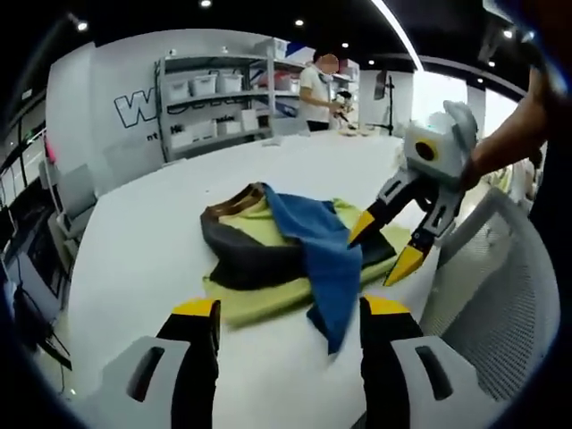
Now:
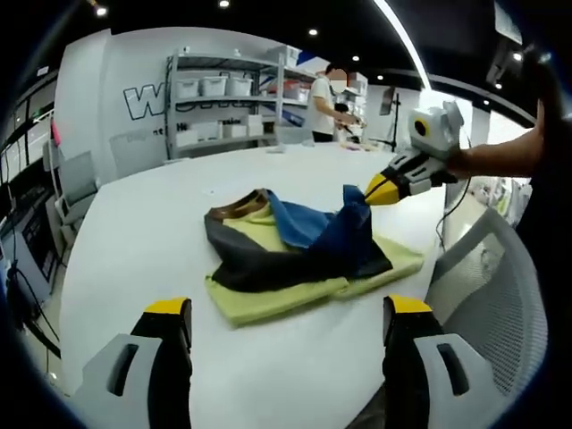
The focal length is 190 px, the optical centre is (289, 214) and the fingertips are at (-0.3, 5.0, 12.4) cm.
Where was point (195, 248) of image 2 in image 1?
[193, 250]
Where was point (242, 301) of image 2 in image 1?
[242, 300]
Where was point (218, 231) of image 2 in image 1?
[214, 230]
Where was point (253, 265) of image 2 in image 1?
[251, 262]
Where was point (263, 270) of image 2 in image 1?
[261, 266]
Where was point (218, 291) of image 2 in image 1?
[217, 292]
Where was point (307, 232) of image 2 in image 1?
[306, 223]
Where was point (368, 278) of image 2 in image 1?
[371, 266]
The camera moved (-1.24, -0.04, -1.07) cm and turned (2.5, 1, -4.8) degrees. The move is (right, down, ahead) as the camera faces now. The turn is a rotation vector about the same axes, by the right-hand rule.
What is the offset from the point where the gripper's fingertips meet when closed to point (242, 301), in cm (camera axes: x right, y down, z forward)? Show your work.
Match in image 1: (242, 300)
Lens distortion: too large to triangulate
Depth by eye ~ 22.7 cm
Right of the camera ~ -6.3 cm
Down from the camera ~ 11.6 cm
Offset = (right, down, depth) - fingertips = (-6.3, 11.6, 22.7) - (-0.3, 5.0, 12.4) = (-6.0, 6.6, 10.3) cm
Would the fingertips close on that exact spot? no
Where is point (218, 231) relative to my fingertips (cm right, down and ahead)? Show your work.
Match in image 1: (214, 230)
Lens distortion: small
Without the rotation = (214, 230) rotated by (-2.5, -1, 4.8) degrees = (208, 232)
Disparity in x = 208 - 218 = -10 px
Pixels from centre = 208 - 289 = -81 px
Depth = (focal length * move right - pixels from centre * move ahead) / disparity = (190 * (-1.24) - (-81) * (-1.07)) / (-10) = (-235.6 - 86.67) / (-10) = -322.27 / (-10) = 32.2 cm
Right of the camera ~ -12.8 cm
Down from the camera ~ 3.2 cm
Offset = (right, down, depth) - fingertips = (-12.8, 3.2, 32.2) - (-0.3, 5.0, 12.4) = (-12.5, -1.8, 19.8) cm
Would the fingertips close on that exact spot? no
